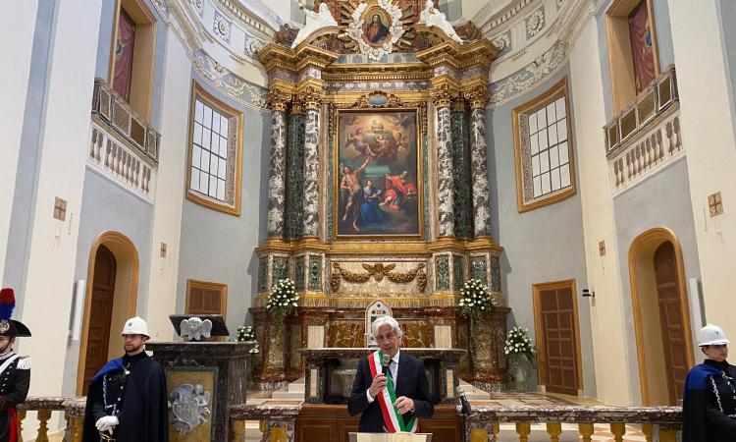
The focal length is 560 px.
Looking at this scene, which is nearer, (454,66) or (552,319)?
(552,319)

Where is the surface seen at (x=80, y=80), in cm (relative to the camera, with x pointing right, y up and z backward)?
(-406, 199, -788)

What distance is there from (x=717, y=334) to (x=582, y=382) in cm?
793

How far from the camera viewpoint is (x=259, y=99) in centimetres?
1465

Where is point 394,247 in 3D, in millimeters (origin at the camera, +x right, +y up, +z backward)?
(647, -647, -13852)

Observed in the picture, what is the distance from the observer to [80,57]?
311 inches

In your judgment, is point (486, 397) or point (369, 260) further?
point (369, 260)

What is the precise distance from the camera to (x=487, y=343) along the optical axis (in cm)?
1268

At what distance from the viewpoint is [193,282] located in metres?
12.1

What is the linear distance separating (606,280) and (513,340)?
2.92 metres

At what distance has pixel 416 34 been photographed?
1523 cm

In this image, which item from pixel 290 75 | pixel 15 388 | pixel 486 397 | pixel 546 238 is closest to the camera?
pixel 15 388

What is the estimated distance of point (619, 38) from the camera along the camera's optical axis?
10109 mm

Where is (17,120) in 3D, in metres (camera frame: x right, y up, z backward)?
(-4.09, 1.17, -6.50)

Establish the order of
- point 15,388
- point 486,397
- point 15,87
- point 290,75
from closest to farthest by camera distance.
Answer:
point 15,388 → point 15,87 → point 486,397 → point 290,75

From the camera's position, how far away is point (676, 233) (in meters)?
7.75

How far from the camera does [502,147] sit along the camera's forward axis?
1405cm

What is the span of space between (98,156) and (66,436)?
5.56 m

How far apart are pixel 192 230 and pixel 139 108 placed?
2.95 meters

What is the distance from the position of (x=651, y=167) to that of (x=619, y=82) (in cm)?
224

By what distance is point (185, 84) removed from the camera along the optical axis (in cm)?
1212

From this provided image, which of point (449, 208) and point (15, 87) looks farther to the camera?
point (449, 208)

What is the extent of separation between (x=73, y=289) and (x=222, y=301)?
5.38 metres
